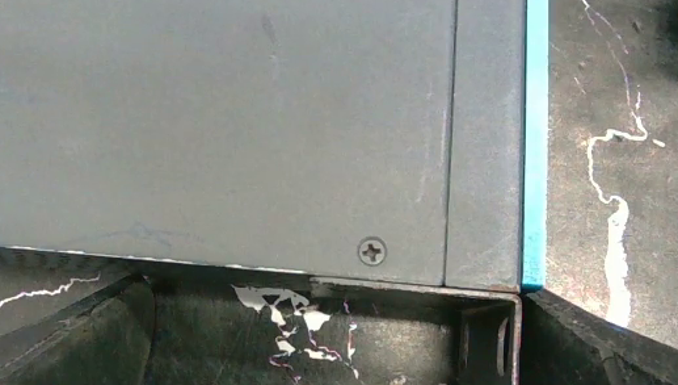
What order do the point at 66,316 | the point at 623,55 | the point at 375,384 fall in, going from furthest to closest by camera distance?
1. the point at 623,55
2. the point at 375,384
3. the point at 66,316

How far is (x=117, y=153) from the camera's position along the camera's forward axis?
0.11m

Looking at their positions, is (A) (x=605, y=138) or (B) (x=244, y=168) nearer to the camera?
(B) (x=244, y=168)

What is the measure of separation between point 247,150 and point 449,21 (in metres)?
0.05

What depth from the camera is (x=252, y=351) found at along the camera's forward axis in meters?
0.15

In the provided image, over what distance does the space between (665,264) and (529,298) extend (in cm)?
6.0

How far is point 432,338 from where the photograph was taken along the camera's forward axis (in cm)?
14.9

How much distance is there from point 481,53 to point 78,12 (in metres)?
0.09

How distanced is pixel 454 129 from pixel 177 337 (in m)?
0.09

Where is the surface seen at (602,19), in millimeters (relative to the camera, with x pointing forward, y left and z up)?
(175, -80, 52)

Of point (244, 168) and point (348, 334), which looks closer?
point (244, 168)

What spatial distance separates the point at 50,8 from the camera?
4.83 inches

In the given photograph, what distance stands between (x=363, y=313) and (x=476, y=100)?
0.06 meters

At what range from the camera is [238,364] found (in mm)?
147

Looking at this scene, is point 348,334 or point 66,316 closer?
point 66,316

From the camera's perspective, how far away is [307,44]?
0.399 ft

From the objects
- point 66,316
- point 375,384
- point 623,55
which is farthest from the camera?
point 623,55

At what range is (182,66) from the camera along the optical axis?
12.0 centimetres

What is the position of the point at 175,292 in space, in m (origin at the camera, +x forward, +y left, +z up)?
(0.151, 0.044, -0.027)

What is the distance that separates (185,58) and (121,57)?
0.01 m

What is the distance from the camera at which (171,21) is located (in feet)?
0.40

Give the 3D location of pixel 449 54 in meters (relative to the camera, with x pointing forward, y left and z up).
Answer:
(0.121, -0.023, 0.029)

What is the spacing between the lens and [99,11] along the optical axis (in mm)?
123
